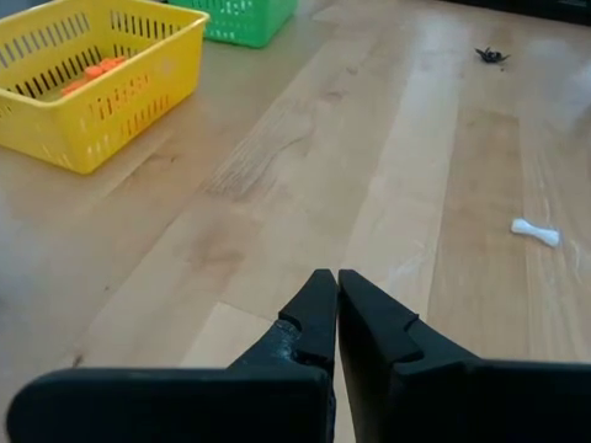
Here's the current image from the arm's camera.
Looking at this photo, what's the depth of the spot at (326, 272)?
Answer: 0.102 m
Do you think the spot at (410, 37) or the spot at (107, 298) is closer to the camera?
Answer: the spot at (107, 298)
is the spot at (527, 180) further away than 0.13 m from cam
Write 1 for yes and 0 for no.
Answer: 1
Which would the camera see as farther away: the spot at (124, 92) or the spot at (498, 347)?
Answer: the spot at (124, 92)
